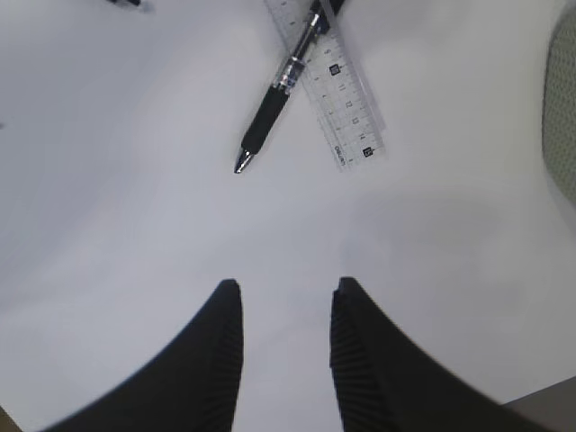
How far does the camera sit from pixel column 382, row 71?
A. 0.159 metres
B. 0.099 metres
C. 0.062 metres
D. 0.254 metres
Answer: D. 0.254 metres
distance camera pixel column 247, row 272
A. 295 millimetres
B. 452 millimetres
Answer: A. 295 millimetres
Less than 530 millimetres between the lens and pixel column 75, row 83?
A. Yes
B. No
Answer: A. Yes
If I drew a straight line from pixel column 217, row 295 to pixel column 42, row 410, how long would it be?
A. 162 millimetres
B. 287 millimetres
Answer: B. 287 millimetres
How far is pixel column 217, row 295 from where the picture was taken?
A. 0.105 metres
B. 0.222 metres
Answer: A. 0.105 metres
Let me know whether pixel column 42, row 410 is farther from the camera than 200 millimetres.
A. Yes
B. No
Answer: A. Yes
